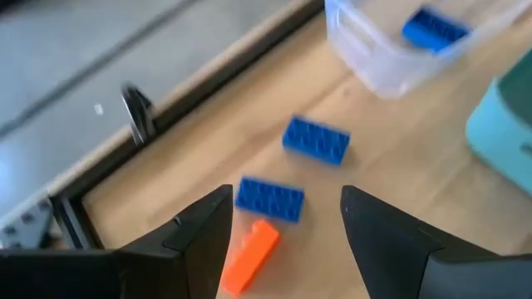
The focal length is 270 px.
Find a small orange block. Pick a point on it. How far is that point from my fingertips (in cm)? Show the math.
Where the fingertips would meet: pixel (293, 199), depth ≈ 11.0 cm
Small orange block: pixel (252, 257), depth ≈ 23.8 cm
Ahead = object depth − fingertip depth = 23.8 − 11.0 = 12.8 cm
Right of the fingertips ≈ -2.4 cm
Down from the fingertips ≈ 7.4 cm
Total distance = √(ahead² + right² + down²) = √(12.8² + (-2.4)² + 7.4²) = 15.0 cm
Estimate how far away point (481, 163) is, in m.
0.258
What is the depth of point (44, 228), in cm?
27.5
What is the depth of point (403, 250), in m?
0.067
